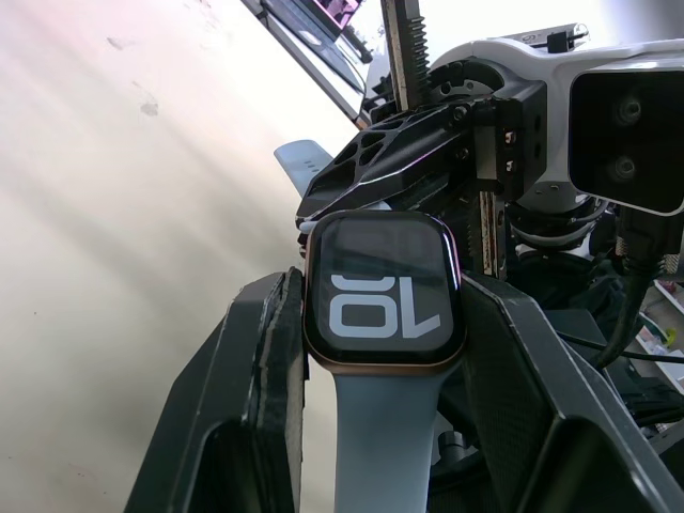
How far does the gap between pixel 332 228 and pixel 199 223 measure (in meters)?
0.11

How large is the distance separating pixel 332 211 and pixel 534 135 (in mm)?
80

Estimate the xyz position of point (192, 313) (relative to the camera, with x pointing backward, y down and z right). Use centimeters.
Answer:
(-16.1, 2.2, -5.7)

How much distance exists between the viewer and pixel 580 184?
0.449 ft

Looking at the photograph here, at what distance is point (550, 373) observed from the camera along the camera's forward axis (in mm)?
61

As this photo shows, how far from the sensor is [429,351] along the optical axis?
0.08 metres

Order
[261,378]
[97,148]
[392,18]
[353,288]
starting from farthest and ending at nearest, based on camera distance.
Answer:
[97,148]
[392,18]
[353,288]
[261,378]

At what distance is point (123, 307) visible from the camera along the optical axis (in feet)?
0.46

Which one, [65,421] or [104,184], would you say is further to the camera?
[104,184]

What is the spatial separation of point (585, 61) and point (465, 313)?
0.10 meters

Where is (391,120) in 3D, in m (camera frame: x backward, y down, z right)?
(-0.138, -0.044, 0.017)

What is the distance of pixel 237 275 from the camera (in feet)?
0.64

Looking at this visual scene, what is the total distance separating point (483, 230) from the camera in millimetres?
150

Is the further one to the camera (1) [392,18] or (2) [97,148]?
(2) [97,148]

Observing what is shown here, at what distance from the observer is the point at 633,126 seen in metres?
0.12

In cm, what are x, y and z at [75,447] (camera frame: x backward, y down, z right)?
(-10.7, 5.0, -6.9)

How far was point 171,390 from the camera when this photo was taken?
0.204 feet

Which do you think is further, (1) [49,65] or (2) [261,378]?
(1) [49,65]

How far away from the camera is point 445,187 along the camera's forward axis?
5.39 inches

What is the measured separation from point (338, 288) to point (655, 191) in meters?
0.10

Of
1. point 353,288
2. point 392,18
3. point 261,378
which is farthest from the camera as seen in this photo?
point 392,18

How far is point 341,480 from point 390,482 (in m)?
0.01
